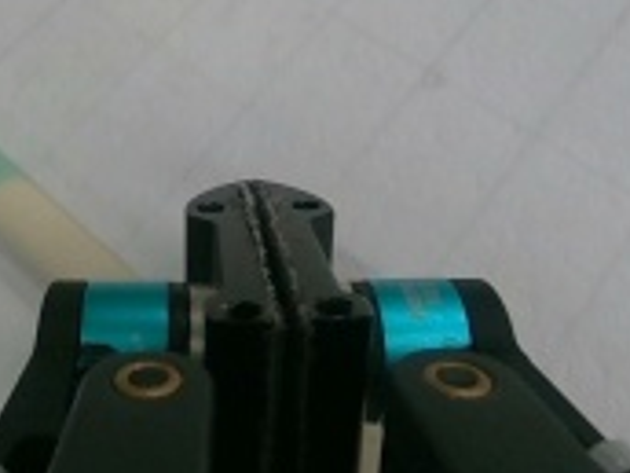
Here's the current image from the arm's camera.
The depth of the spot at pixel [459, 434] is 0.06 m.
Measured from the camera, the spot at pixel [104, 419] is 0.06 m away.
The photo places the spot at pixel [551, 177] at a depth of 0.13 m.
The real-world distance between the spot at pixel [441, 75] and the spot at pixel [459, 434] is approximately 0.08 m.
The spot at pixel [342, 419] has a depth from the camera of 0.08 m.
The camera is separated from the spot at pixel [441, 75] by 0.14 m.
From the viewpoint of this photo, the spot at pixel [283, 60] is 0.14 m away.
